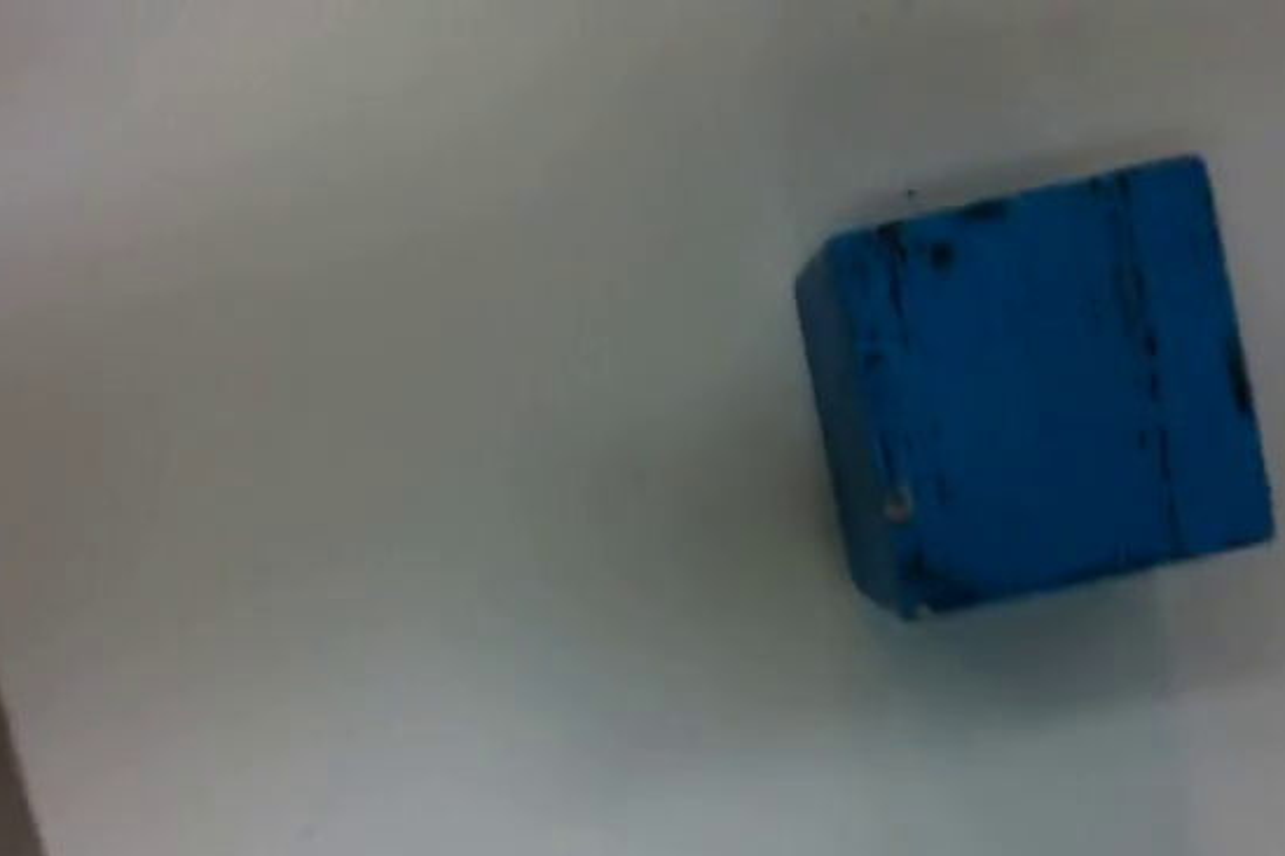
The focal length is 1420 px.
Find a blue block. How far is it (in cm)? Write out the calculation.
Position in the image: (1033, 380)
Edges: (823, 432), (1241, 349)
Span in the image = √((1241 − 823)² + (432 − 349)²) = 426 px
Actual span ≈ 6.0 cm
Distance = focal length × actual span / span in the image = 1420 × 6.0 / 426 = 20.0 cm
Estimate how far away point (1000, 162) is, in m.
0.227
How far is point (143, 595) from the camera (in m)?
0.225
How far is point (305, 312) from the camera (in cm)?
22.4
